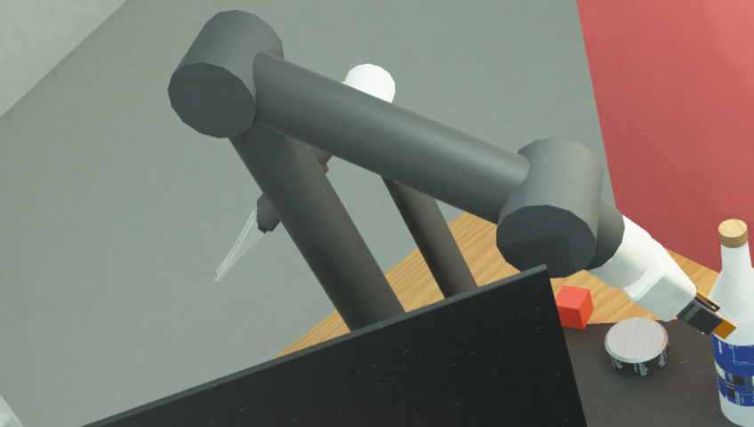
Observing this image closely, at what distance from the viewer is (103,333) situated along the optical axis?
133.30 inches

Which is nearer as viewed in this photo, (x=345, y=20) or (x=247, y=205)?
(x=247, y=205)

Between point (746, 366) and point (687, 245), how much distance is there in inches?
29.67

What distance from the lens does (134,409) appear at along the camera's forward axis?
0.94 metres

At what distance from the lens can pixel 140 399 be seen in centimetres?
309.8

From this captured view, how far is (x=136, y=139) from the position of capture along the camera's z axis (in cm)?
429.3

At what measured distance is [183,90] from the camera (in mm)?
1090

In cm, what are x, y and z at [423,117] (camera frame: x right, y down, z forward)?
(4.6, -9.5, 106.3)

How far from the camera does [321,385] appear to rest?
0.96 meters

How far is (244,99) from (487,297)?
1.080 feet

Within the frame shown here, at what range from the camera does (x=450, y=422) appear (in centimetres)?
101.9

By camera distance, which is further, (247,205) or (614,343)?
(247,205)

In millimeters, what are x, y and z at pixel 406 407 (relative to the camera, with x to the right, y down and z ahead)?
(28, 180, 997)

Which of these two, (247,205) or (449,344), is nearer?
(449,344)

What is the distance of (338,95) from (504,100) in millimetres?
2752

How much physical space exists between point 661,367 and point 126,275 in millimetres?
2457

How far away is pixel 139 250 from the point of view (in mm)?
3684
